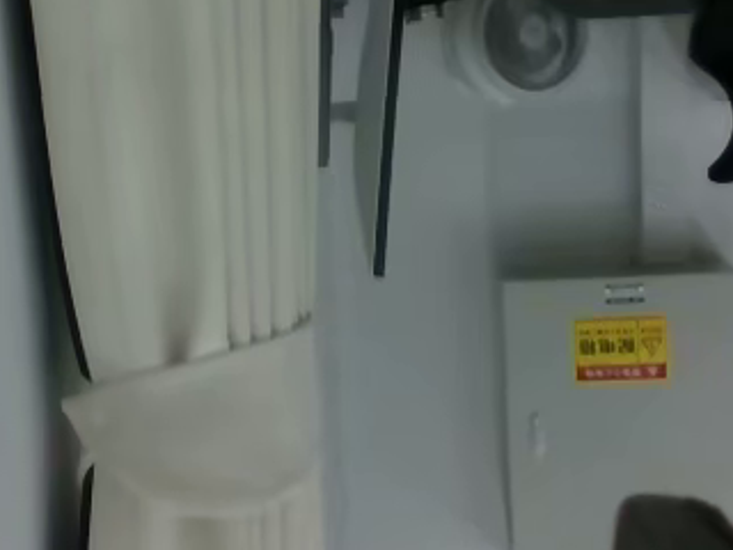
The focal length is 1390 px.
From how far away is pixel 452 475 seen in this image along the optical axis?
3072mm

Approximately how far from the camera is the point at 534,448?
3012mm

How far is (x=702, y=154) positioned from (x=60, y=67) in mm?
2185

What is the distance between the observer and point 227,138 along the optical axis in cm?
83.0

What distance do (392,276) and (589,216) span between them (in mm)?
419

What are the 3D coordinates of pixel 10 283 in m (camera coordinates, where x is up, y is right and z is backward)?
(-0.005, -0.212, -0.817)

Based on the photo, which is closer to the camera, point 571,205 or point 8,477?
point 8,477

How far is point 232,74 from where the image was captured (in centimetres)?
82.2

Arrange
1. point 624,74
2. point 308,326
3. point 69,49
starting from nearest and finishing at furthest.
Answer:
1. point 69,49
2. point 308,326
3. point 624,74

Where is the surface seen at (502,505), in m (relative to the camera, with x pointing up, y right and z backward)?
(-0.493, 0.288, -3.073)

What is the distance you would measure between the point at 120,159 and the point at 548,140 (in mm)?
2100

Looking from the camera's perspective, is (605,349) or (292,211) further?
(605,349)

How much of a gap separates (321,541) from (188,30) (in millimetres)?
357

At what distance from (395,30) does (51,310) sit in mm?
923

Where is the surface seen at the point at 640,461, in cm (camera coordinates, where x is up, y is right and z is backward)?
(-38.5, 56.0, -299.6)

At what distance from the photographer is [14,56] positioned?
31.86 inches

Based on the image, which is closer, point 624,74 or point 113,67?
point 113,67

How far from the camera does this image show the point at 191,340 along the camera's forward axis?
859mm

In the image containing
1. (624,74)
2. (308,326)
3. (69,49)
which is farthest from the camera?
(624,74)

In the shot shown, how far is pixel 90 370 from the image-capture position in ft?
2.85

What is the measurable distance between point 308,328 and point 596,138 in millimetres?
2005

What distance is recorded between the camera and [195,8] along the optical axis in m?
0.80

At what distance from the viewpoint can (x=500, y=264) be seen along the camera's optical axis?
9.627 feet
